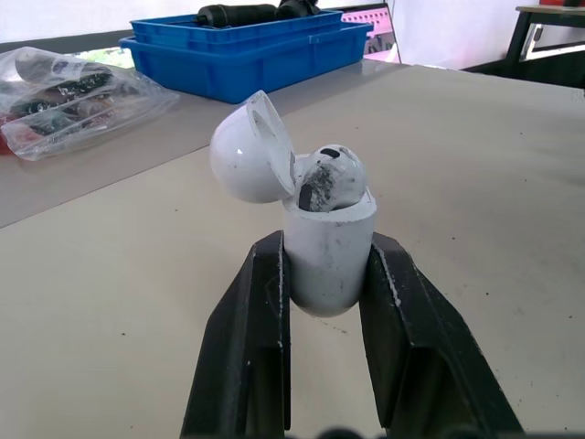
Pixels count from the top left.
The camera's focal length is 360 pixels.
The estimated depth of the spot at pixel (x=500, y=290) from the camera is 18.2 centimeters.
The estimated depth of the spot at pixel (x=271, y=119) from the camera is 7.8 centimeters.
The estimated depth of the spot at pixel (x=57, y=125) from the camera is 32.1 centimeters.
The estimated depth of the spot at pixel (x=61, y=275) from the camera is 19.0 centimeters.
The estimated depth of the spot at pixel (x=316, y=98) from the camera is 46.4 centimeters.
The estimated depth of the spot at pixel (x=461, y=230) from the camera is 22.2 centimeters.
